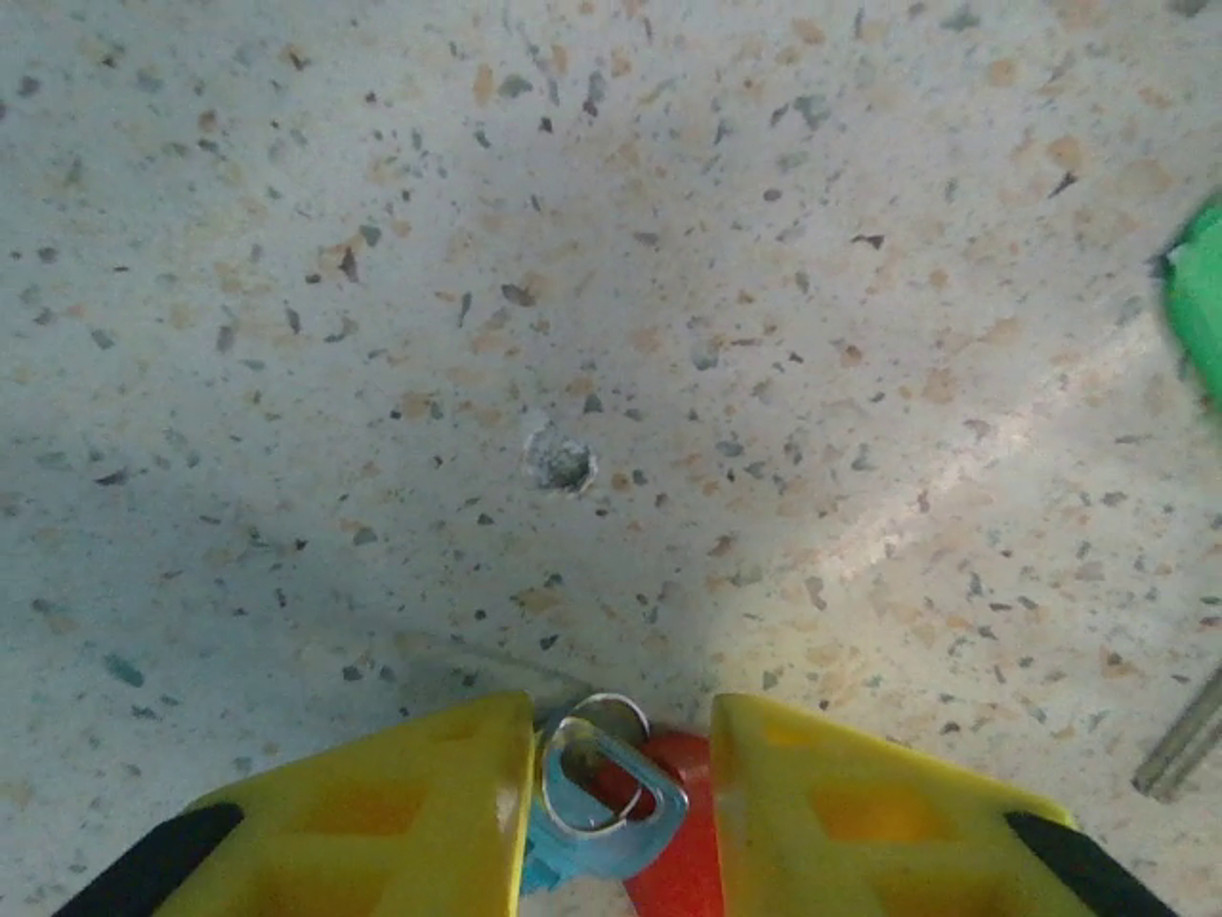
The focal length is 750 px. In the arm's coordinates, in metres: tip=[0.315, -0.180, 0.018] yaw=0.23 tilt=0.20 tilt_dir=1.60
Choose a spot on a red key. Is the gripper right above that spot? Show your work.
Red key: pixel (680, 843)
Going straight down, the gripper lands at: (619, 704)
Gap right in the image ≈ 0.008 m
Gap up in the image ≈ -0.019 m
Image right, in the arm's axes = (cos(yaw), sin(yaw)) = (cos(0.23), sin(0.23)) = (0.974, 0.228)
Image up, in the arm's axes = (-sin(yaw), cos(yaw)) = (-0.228, 0.974)
Move = gap right * image right + gap up * image up = 0.008 * (0.974, 0.228) + (-0.019) * (-0.228, 0.974) = (0.012, -0.017) m
Goal = tip + move = (0.315, -0.180) + (0.012, -0.017) = (0.327, -0.197) m
Length of the move = sqrt(0.012^2 + (-0.017)^2) = 0.021 m
Lined up (within 0.02 m)? 0.021 >= 0.02, so no
